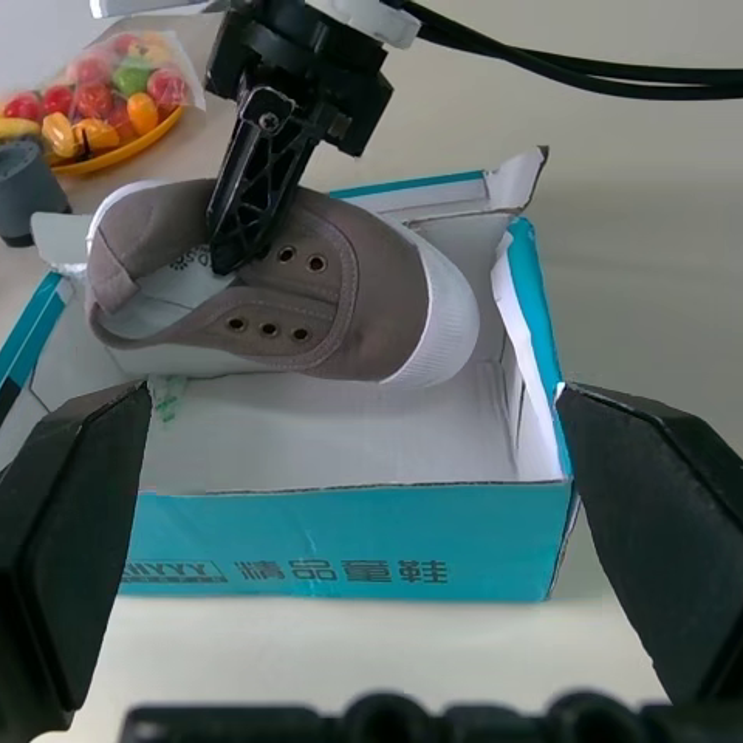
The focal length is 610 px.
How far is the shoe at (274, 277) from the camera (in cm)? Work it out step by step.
Physical size ≈ 14.6 cm
Opposite edges: (90, 251), (475, 307)
Size in pixels = √((475 − 90)² + (307 − 251)²) = 389 px
Depth = focal length × physical size ÷ size in pixels = 610 × 14.6 ÷ 389 = 22.9 cm
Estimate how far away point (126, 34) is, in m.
0.56
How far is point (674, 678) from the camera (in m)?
0.07
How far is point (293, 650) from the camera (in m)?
0.23
